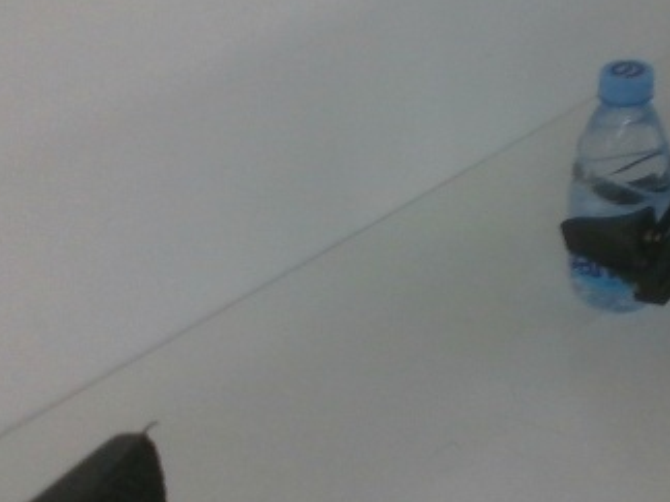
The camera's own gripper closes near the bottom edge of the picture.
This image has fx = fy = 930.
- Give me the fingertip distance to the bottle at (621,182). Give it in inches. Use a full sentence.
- The straight-line distance between the gripper tips and the bottle at (621,182) is 17.7 in.
